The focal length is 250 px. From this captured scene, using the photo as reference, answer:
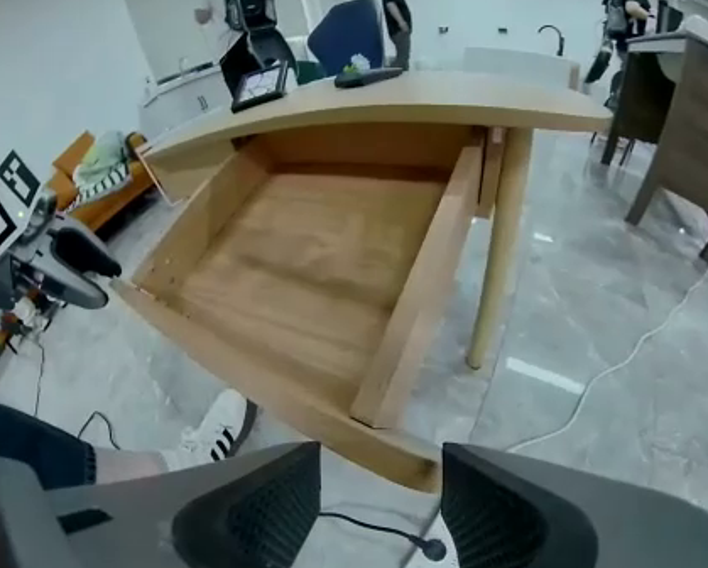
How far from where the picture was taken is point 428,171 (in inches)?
11.76

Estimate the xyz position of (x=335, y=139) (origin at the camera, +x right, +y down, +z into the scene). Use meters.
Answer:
(-0.027, -0.199, 0.335)

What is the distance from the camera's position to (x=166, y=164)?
1.634 ft

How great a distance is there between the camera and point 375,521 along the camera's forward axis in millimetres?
304

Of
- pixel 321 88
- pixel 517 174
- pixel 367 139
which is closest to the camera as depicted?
pixel 517 174

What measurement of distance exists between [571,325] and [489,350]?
0.757 ft

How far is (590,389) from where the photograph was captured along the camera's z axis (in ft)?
1.200

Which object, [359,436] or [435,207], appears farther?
[435,207]

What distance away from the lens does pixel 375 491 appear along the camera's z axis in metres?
0.340

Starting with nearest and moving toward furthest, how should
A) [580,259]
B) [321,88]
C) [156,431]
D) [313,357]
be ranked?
1. [313,357]
2. [321,88]
3. [156,431]
4. [580,259]

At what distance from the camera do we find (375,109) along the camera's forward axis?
0.674 feet

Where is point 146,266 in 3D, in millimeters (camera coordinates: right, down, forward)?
(-263, -30, 279)

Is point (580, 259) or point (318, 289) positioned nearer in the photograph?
point (318, 289)

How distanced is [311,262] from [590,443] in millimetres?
571

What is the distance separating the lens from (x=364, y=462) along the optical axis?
0.344 ft

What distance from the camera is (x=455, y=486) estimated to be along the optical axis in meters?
0.071

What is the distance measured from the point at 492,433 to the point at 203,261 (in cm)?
54.7

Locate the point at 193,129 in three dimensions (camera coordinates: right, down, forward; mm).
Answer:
(-354, -350, 486)

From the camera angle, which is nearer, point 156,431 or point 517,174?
point 517,174

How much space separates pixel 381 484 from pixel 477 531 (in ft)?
1.279

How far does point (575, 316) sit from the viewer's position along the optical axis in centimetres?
48.5

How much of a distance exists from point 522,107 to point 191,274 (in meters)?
0.412

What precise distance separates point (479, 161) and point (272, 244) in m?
0.241
